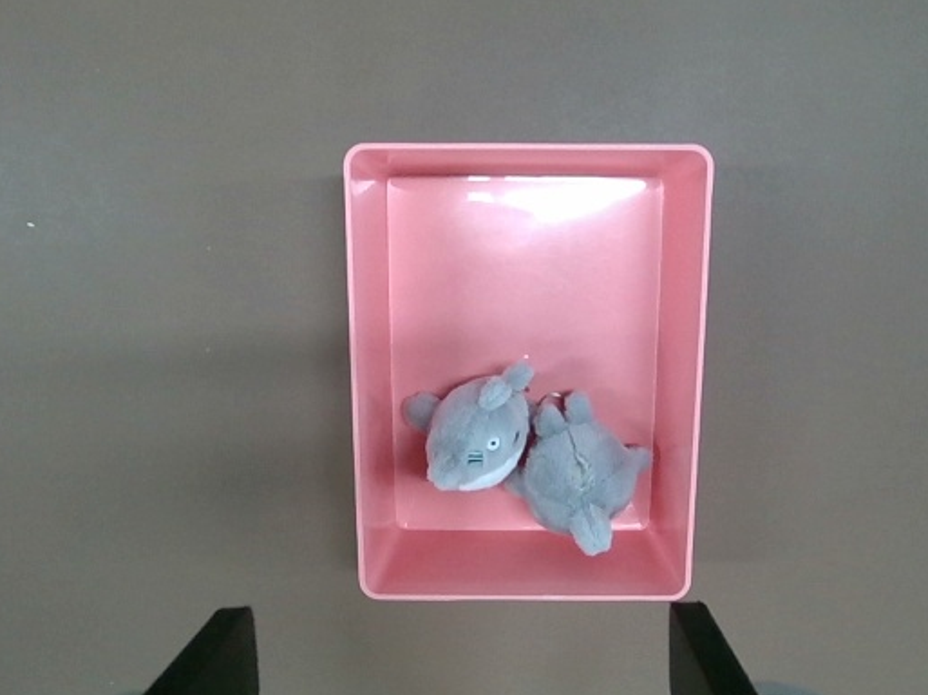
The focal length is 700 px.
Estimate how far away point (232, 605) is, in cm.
61.6
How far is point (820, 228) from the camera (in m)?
0.56
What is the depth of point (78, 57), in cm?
53.6
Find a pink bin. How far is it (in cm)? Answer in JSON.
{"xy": [378, 377], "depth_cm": 54.6}
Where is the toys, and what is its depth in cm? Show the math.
Position in the image: (577, 471)
Edge pixels: (550, 528), (600, 423)
Size in the image = sqrt((600 - 550)^2 + (528 - 423)^2) = 116 px
Physical size ≈ 8.9 cm
Depth = focal length * physical size / size in the image = 700 * 8.9 / 116 = 53.7 cm
